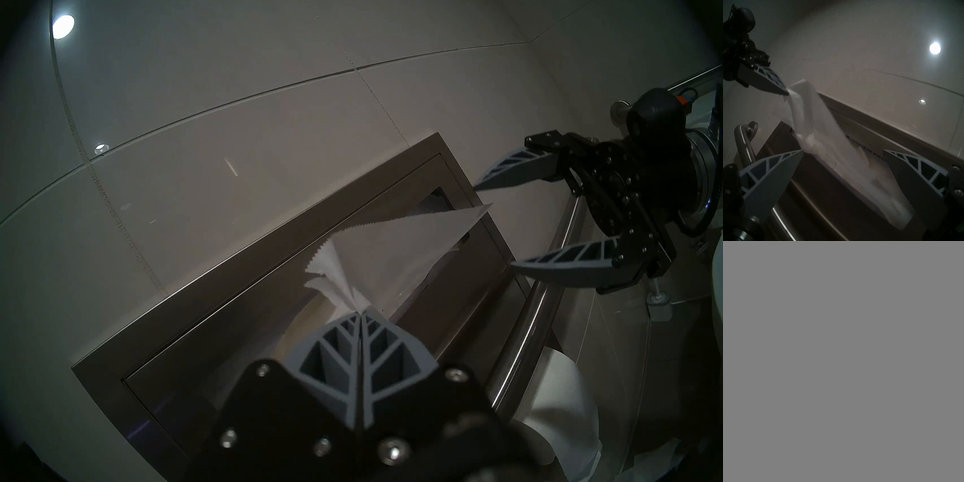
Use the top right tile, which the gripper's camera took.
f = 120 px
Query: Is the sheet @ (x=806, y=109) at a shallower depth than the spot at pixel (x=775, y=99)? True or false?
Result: true
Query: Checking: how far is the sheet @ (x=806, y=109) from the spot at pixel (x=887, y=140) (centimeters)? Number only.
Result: 15.2
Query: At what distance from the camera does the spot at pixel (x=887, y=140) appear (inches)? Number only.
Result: 8.0
